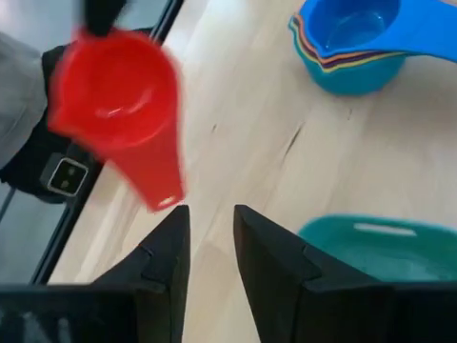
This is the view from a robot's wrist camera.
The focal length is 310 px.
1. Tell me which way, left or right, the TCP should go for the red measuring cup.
left
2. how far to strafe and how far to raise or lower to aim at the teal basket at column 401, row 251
right: 14.1 centimeters, then down: 7.2 centimeters
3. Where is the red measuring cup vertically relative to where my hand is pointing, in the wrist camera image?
up: 4.2 centimeters
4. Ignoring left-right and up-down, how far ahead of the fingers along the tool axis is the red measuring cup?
6.3 centimeters
